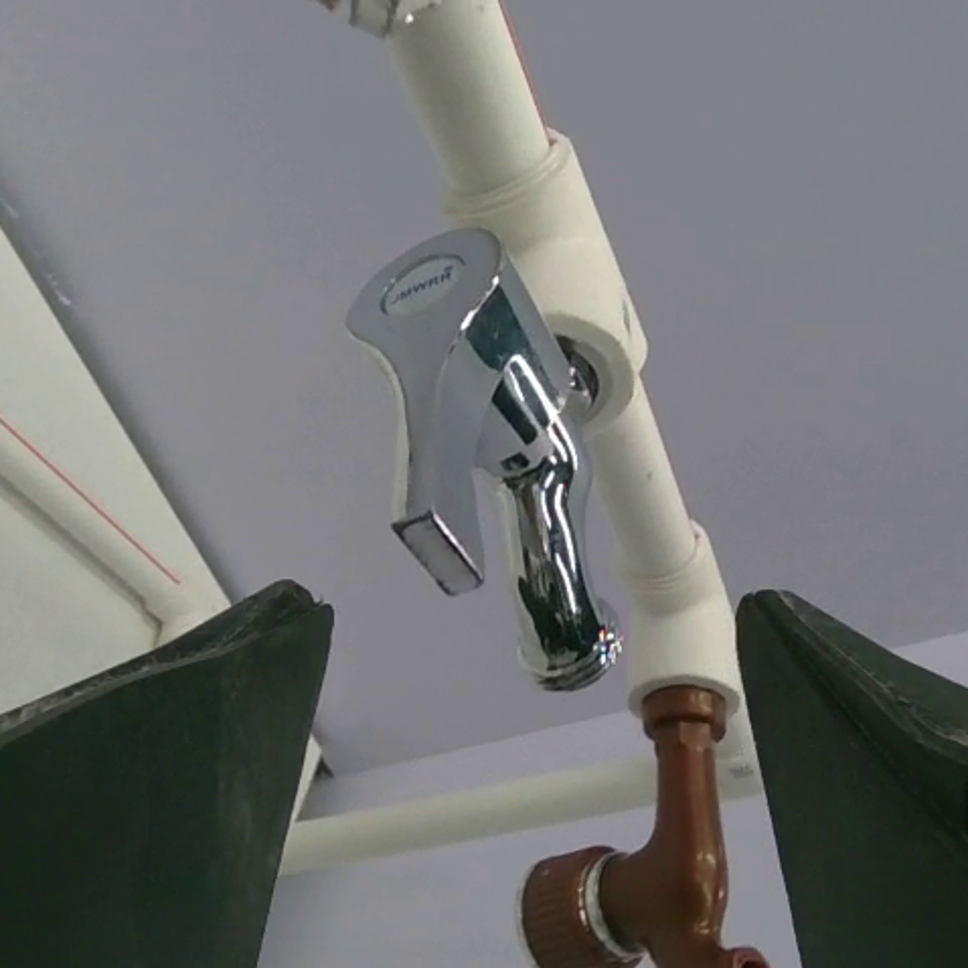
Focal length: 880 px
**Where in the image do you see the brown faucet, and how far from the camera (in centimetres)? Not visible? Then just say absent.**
[644, 892], 25.2 cm

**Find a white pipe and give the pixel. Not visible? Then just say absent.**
[586, 225]

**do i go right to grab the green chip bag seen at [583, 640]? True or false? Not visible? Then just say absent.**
absent

